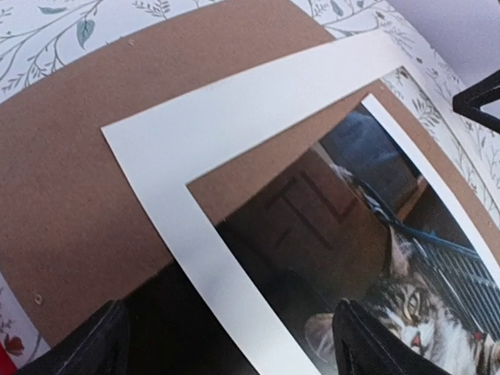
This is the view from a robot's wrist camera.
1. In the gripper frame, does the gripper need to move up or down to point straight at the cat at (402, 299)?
down
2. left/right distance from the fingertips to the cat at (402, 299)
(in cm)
right by 11
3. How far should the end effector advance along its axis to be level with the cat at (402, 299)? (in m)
0.05
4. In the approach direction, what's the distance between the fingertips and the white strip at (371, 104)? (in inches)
6
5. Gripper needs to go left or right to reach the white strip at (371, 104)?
right
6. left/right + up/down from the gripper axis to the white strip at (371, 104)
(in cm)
right by 11 and up by 4
